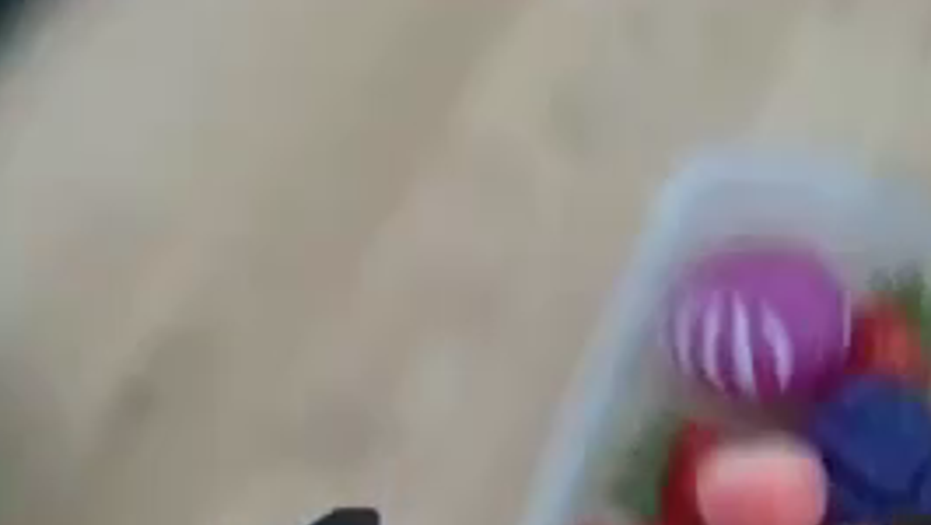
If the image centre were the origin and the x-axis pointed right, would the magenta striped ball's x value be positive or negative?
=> positive
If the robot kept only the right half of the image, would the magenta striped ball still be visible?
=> yes
